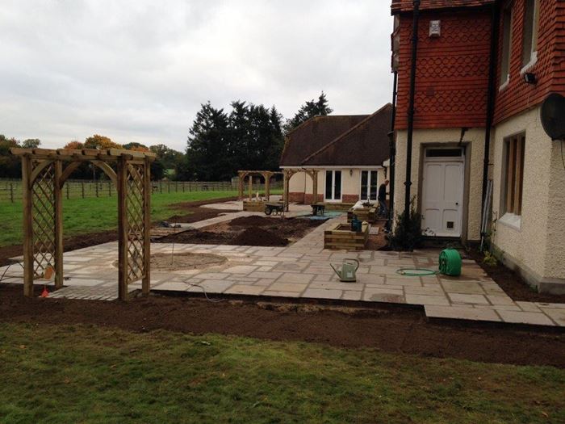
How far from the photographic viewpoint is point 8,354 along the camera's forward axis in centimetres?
427

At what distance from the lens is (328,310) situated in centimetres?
583

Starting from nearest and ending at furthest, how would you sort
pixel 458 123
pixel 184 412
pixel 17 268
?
pixel 184 412 → pixel 17 268 → pixel 458 123

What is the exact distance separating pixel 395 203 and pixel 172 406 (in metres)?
8.31

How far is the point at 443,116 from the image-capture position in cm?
1009

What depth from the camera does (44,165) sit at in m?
6.31

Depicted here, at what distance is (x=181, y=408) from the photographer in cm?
326

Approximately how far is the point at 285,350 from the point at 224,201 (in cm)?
2639

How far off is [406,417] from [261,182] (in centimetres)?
5861

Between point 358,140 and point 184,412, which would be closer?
point 184,412

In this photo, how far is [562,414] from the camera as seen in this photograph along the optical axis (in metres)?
3.21

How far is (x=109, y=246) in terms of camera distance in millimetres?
10711

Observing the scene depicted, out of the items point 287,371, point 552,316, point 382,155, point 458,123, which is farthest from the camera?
point 382,155

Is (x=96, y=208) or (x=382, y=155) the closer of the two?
(x=96, y=208)

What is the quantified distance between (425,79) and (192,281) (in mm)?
6905

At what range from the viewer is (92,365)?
4.04 meters

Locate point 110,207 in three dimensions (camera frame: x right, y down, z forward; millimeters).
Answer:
(-8721, -245, 22719)

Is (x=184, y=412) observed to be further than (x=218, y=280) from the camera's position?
No

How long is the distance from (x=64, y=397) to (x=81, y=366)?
23.8 inches

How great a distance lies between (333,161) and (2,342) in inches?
950

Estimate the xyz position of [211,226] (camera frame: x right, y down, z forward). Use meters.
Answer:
(-2.43, 0.49, 15.27)

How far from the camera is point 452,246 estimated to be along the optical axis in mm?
10148

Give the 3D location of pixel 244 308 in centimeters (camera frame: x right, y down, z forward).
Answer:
(-50, 126, 591)
